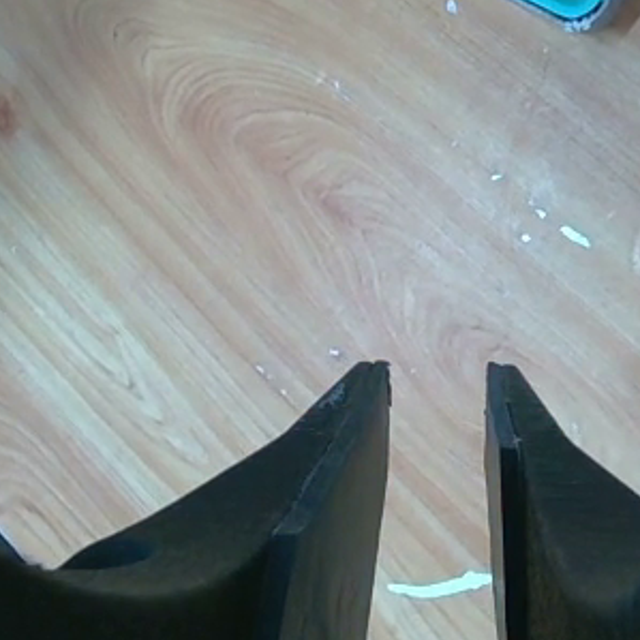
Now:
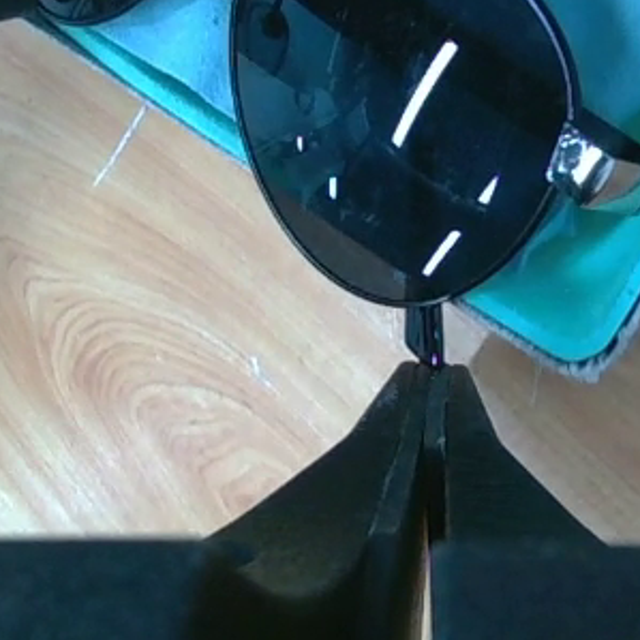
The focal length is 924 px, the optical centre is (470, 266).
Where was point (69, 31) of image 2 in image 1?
out of view
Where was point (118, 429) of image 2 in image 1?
[217, 155]
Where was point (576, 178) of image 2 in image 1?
out of view
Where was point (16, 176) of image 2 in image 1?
out of view
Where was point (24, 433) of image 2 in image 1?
[130, 174]
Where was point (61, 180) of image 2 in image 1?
out of view
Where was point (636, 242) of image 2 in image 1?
out of view
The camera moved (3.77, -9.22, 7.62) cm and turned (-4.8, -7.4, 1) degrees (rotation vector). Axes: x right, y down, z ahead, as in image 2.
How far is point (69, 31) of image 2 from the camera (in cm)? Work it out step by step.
In image 1: out of view, so can't triangulate
Depth by eye ≈ 17.0 cm
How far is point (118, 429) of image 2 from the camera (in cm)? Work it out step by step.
In image 1: (217, 155)
Lens distortion: small
With the camera's turn undone = (217, 155) rotated by (4.8, 7.4, -1) degrees = (337, 83)
Parallax in y = 83 - 429 = -346 px
Pixels from centre = 83 - 266 = -183 px
Depth = (focal length * move down - pixels from centre * move ahead) / parallax = (924 * (-9.22) - (-183) * 7.62) / (-346) = (-8519.28 - (-1394.46)) / (-346) = -7124.82 / (-346) = 20.6 cm
